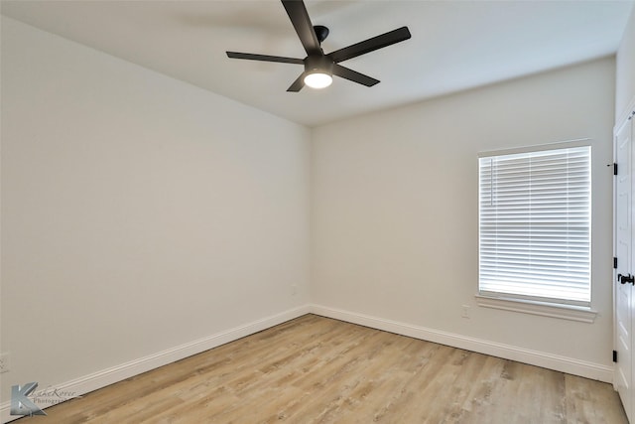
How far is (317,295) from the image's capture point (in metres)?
4.66

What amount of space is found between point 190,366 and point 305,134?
3277mm

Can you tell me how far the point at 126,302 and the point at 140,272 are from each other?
0.88 feet

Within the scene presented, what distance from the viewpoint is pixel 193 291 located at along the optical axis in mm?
3262

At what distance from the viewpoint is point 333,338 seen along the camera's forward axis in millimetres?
3689

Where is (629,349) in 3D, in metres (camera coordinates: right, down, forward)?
(2.09, 0.92, 2.12)

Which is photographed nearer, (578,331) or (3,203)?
(3,203)

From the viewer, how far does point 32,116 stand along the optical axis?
229cm

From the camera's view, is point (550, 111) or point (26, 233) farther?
point (550, 111)

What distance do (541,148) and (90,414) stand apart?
4272mm

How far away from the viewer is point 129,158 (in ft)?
9.17

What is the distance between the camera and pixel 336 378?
2754 mm

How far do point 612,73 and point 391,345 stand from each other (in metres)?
3.22

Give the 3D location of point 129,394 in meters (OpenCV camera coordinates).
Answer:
(-1.48, 1.44, 2.49)

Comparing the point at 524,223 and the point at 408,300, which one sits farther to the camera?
the point at 408,300

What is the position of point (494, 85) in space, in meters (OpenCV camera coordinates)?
(1.80, -1.28, 3.21)

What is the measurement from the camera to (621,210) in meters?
2.38

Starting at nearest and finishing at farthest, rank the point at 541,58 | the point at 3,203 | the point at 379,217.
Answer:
1. the point at 3,203
2. the point at 541,58
3. the point at 379,217

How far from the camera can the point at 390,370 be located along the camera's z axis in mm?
2900

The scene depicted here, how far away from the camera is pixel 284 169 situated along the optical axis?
4352 mm

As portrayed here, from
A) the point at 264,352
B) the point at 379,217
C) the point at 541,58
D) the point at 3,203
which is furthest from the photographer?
the point at 379,217

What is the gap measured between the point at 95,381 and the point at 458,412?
282 centimetres

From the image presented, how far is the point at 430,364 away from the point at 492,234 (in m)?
1.44
